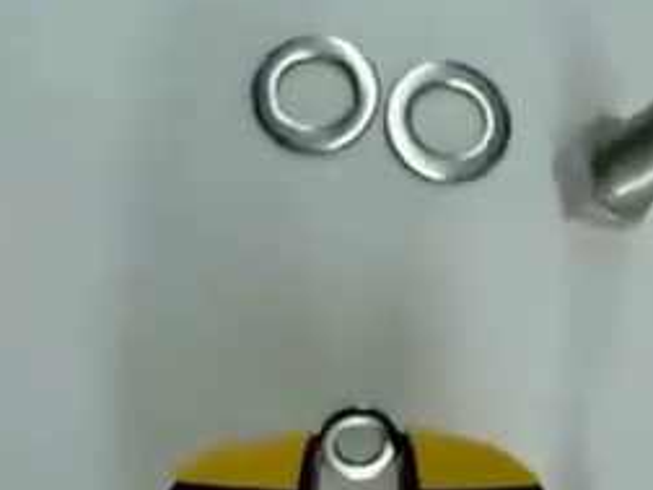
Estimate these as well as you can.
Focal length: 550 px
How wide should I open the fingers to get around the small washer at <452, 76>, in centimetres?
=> roughly 3.5 centimetres
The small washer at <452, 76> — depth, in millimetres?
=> The camera is 153 millimetres from the small washer at <452, 76>.
